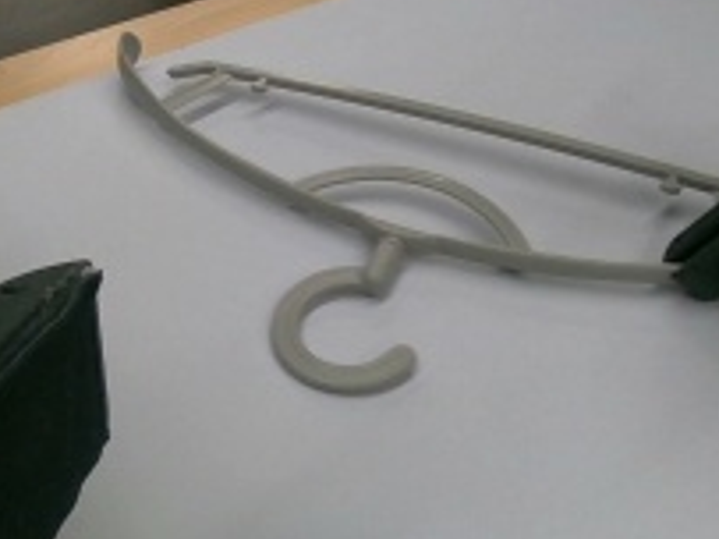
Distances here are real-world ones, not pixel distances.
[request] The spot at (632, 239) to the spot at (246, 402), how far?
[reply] 20.4 centimeters
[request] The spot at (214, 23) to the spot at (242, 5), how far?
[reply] 3.8 centimeters
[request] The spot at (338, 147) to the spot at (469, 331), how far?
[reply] 14.5 centimeters
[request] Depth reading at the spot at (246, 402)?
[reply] 29.0 centimeters
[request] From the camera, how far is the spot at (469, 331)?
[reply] 32.4 centimeters
